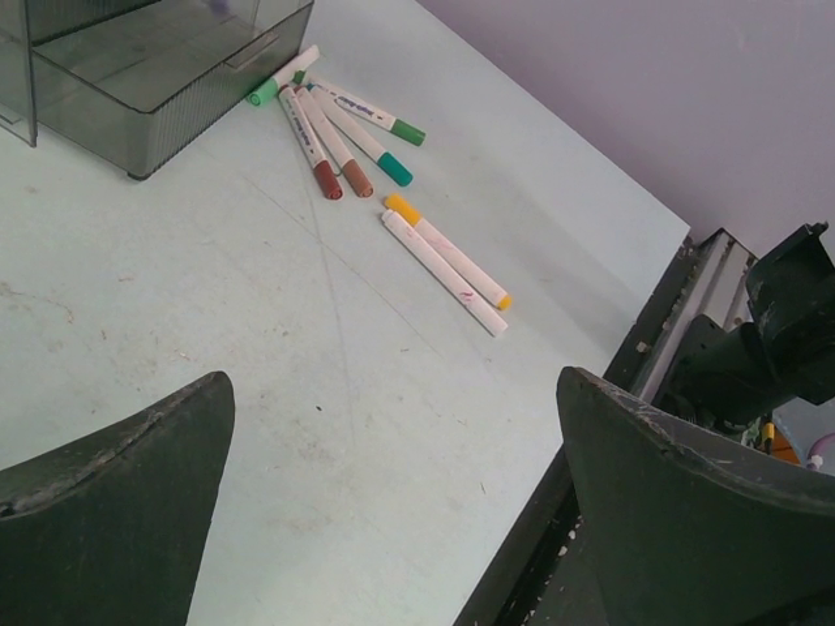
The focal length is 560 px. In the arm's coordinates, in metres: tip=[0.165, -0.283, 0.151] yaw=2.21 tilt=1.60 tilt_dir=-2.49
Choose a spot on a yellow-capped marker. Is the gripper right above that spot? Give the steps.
Yellow-capped marker: at (491, 290)
Where the gripper would land: (263, 551)
Error right in the picture ≈ 0.134 m
Error up in the picture ≈ 0.201 m
Picture right, in the arm's axes = (cos(yaw), sin(yaw)) = (cos(2.21), sin(2.21)) = (-0.597, 0.803)
Picture up, in the arm's axes = (-sin(yaw), cos(yaw)) = (-0.803, -0.597)
Move = error right × picture right + error up × picture up = 0.134 × (-0.597, 0.803) + 0.201 × (-0.803, -0.597) = (-0.241, -0.012) m
Goal = tip + move = (0.165, -0.283) + (-0.241, -0.012) = (-0.076, -0.295) m
Length of the move = √((-0.241)² + (-0.012)²) = 0.241 m
Lined up (within 0.02 m)? 0.241 ≥ 0.02, so no
